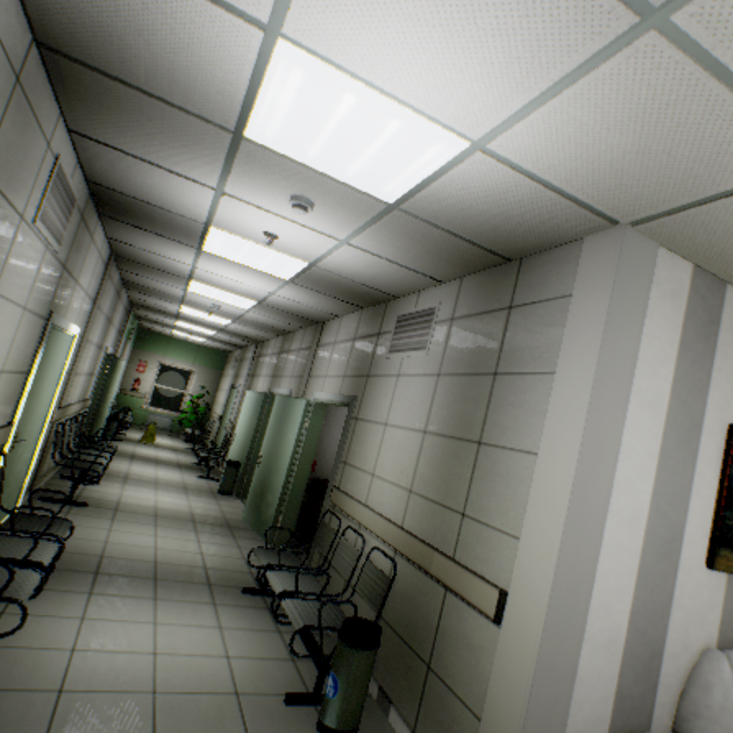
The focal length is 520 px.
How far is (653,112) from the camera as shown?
1913mm

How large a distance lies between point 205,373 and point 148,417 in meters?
2.36

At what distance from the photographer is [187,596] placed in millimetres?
4962

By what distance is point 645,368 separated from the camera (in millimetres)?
2854

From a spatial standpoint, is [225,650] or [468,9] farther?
[225,650]

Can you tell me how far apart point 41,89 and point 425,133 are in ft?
7.09

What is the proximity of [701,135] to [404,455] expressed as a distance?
3201 millimetres

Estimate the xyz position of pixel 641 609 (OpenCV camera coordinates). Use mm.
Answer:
(1555, 1366, 2815)

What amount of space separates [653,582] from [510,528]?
86 cm

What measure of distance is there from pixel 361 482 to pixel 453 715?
2.41 m

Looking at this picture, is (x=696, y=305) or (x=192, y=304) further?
(x=192, y=304)

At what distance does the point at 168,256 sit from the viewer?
6648 millimetres

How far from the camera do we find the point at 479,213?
3158 millimetres

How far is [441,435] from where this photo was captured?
158 inches

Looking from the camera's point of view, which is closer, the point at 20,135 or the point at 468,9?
the point at 468,9

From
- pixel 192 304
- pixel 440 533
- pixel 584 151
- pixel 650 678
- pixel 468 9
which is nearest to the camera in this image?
pixel 468 9

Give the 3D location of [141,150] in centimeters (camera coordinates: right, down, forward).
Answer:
(-148, -145, 368)

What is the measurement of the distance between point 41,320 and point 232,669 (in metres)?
3.25

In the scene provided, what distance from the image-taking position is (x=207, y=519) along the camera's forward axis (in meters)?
8.07

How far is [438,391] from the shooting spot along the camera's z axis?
425cm

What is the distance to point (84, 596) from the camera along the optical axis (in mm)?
4501

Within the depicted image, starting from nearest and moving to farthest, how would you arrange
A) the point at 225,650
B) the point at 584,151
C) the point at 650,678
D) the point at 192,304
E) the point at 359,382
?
the point at 584,151 → the point at 650,678 → the point at 225,650 → the point at 359,382 → the point at 192,304

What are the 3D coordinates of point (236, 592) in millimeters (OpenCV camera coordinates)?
(-1250, 2231, 5313)
